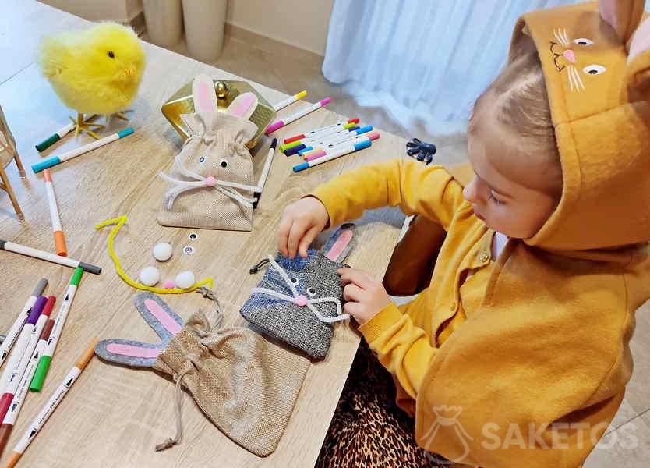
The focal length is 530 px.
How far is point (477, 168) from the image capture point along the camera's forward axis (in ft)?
1.76

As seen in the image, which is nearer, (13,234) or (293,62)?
(13,234)

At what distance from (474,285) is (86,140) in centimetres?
59

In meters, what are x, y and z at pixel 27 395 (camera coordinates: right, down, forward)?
(-0.30, 0.16, 0.54)

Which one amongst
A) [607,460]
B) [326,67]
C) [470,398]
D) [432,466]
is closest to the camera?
[470,398]

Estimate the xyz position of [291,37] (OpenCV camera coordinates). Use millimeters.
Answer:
(-127, -749, 2010)

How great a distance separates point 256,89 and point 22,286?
49 centimetres

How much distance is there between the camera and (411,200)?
77 cm

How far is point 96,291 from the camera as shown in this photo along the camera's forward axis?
0.62 meters

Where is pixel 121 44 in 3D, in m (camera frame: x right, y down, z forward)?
(-0.29, -0.27, 0.74)

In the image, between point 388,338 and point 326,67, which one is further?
point 326,67

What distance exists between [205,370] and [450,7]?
55.0 inches

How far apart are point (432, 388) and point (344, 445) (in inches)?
6.4

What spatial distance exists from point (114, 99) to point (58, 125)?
98mm

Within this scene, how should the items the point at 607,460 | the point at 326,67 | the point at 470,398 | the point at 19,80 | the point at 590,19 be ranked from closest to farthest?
the point at 590,19 → the point at 470,398 → the point at 19,80 → the point at 607,460 → the point at 326,67

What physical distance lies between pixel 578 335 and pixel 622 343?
46 mm

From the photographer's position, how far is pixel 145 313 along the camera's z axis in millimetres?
612

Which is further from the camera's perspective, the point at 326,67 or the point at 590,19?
the point at 326,67

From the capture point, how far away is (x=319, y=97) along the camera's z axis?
1.94 metres

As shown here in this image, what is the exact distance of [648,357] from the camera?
4.61 feet

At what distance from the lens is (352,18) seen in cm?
170

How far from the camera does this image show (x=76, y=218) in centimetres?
68

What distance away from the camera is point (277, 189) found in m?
0.78
